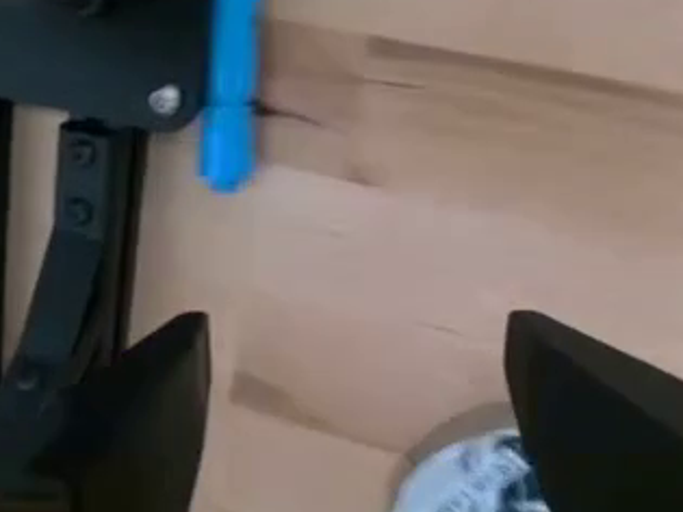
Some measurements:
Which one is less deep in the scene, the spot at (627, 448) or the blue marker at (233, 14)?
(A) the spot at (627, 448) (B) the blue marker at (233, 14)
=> (A)
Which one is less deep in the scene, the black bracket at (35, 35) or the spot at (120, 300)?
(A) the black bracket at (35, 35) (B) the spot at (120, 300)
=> (A)
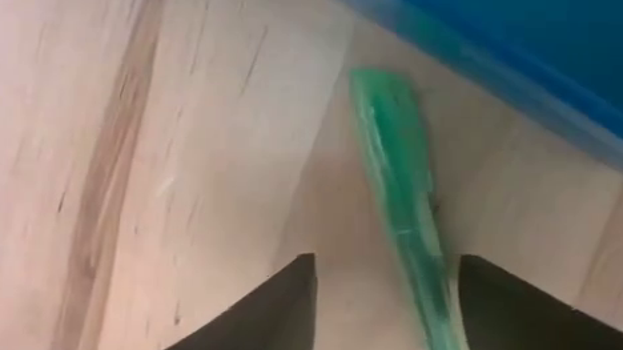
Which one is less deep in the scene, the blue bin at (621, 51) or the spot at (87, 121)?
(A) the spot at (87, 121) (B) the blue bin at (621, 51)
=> (B)
